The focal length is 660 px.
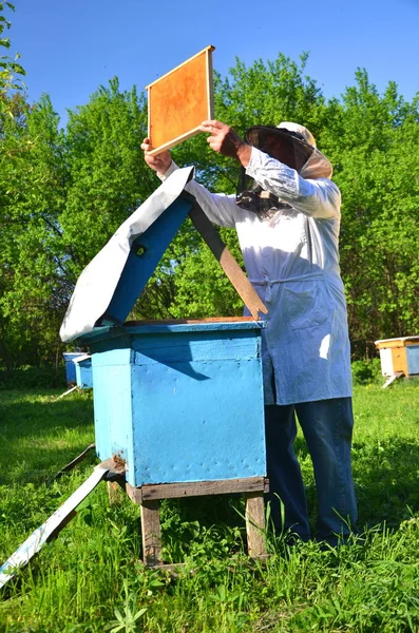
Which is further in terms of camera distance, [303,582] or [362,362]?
[362,362]

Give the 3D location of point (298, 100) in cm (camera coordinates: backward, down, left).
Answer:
(-2039, -666, -274)

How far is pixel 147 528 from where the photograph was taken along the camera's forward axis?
8.38ft

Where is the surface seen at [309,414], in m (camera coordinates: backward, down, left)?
(-2.90, 0.43, -0.44)

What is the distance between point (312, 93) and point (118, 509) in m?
19.8

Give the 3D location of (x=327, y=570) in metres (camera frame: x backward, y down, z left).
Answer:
(-2.54, 0.98, -0.46)

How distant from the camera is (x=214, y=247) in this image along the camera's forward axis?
2812 millimetres

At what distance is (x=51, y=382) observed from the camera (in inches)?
810

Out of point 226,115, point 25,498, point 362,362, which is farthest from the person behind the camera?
point 226,115

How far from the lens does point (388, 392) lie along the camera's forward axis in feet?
38.1

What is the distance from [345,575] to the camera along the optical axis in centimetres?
248

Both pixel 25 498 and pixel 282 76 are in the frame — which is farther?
pixel 282 76

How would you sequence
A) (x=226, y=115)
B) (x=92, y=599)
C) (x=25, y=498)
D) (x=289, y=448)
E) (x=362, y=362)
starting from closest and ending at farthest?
1. (x=92, y=599)
2. (x=289, y=448)
3. (x=25, y=498)
4. (x=362, y=362)
5. (x=226, y=115)

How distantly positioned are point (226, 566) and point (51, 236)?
1909 centimetres

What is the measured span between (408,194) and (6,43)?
14.9m

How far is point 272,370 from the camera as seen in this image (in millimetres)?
2930

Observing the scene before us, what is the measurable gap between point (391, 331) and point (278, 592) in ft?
57.5

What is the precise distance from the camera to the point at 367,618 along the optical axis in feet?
7.27

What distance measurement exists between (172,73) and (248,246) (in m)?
0.85

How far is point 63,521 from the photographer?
264 cm

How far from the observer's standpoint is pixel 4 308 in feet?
67.2

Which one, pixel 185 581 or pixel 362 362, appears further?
pixel 362 362

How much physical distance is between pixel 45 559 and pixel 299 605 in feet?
3.29
